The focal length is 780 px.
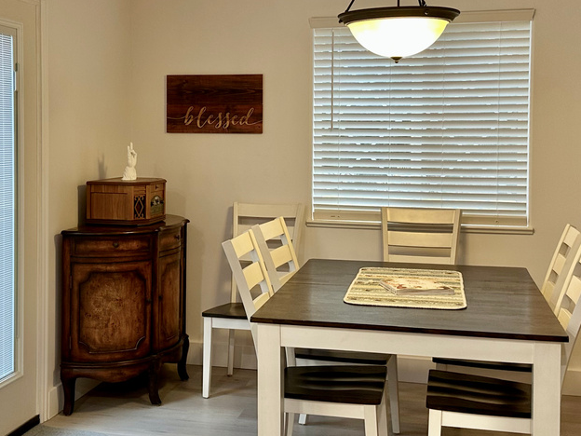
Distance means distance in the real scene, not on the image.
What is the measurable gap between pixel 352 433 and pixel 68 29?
2.51 meters

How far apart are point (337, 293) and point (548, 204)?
187cm

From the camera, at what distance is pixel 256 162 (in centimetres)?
485

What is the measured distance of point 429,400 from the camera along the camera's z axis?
115 inches

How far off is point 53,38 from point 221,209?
5.10ft

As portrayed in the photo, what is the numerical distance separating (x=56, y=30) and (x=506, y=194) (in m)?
2.65

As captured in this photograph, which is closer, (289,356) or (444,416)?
(444,416)

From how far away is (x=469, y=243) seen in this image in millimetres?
4642

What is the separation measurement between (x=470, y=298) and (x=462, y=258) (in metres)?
1.52

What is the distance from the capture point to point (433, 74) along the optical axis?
459 cm

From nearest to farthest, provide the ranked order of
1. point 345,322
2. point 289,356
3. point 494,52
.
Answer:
point 345,322 → point 289,356 → point 494,52

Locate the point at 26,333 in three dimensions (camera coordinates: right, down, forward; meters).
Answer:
(-1.28, 0.56, 3.75)

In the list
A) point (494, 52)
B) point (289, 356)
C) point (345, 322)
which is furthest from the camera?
point (494, 52)

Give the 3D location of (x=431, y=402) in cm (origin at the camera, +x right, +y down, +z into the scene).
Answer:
(50, 66, 290)

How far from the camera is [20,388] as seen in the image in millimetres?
3716

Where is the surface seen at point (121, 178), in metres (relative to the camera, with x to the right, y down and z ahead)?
(-0.99, -0.23, 4.54)

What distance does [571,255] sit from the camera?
3.33m

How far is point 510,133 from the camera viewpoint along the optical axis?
15.0 ft

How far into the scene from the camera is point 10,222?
11.7ft

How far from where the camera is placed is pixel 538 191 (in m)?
4.54

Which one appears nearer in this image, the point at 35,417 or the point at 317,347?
the point at 317,347

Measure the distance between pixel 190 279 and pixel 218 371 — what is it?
1.94 feet

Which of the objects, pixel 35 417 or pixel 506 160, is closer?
pixel 35 417
